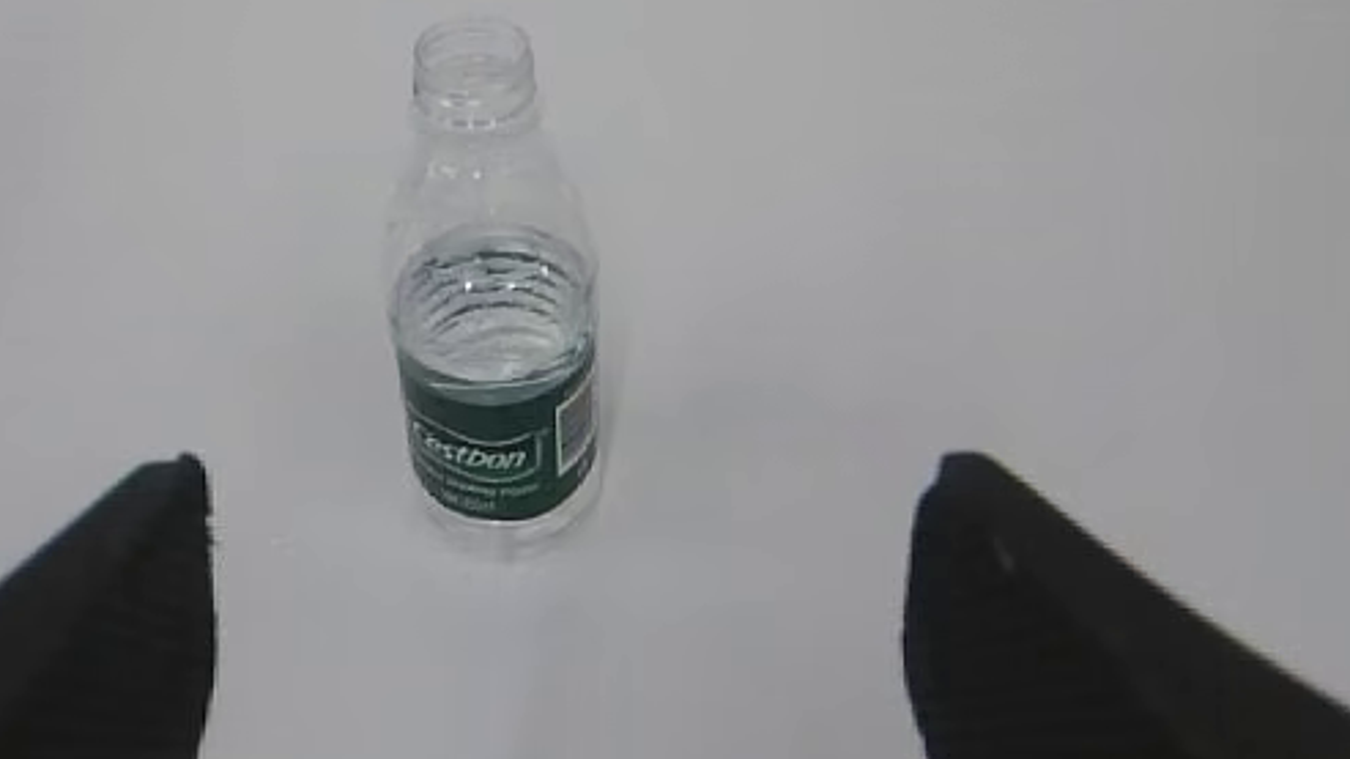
What depth would a depth sensor at the camera report for the bottle? A rough figure will do. Answer in a sentence.
The bottle sits 351 mm from the camera.
Tell me how wide the bottle is. A rough figure will do. Answer in a sentence.
The real-world width of the bottle is close to 57 mm.
